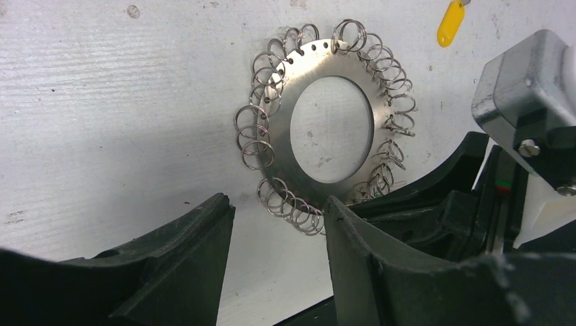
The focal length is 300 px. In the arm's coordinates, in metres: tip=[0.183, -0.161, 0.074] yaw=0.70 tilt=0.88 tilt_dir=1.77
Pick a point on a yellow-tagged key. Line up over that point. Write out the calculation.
Yellow-tagged key: pixel (452, 18)
Going straight down, the gripper lands at: (232, 179)
Gap right in the image ≈ 0.227 m
Gap up in the image ≈ 0.144 m
Image right, in the arm's axes = (cos(yaw), sin(yaw)) = (cos(0.70), sin(0.70)) = (0.765, 0.644)
Image up, in the arm's axes = (-sin(yaw), cos(yaw)) = (-0.644, 0.765)
Move = gap right · image right + gap up · image up = 0.227 · (0.765, 0.644) + 0.144 · (-0.644, 0.765) = (0.081, 0.256) m
Goal = tip + move = (0.183, -0.161) + (0.081, 0.256) = (0.264, 0.095) m
Distance to move = √(0.081² + 0.256²) = 0.269 m
Lined up already (within 0.02 m)? 0.269 ≥ 0.02, so no
